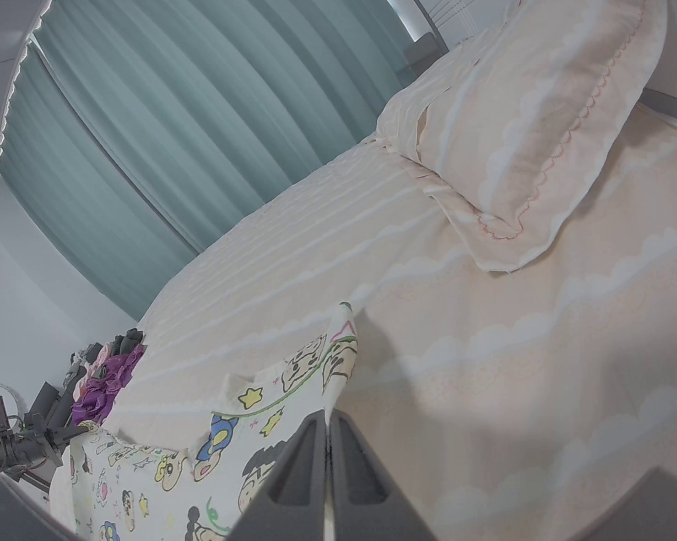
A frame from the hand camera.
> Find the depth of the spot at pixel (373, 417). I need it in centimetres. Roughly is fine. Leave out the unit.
12
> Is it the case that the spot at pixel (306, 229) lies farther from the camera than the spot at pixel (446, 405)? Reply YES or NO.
YES
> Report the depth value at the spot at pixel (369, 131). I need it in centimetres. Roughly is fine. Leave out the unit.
116
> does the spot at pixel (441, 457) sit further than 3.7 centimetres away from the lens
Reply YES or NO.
YES
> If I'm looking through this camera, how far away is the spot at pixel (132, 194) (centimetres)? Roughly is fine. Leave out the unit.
125
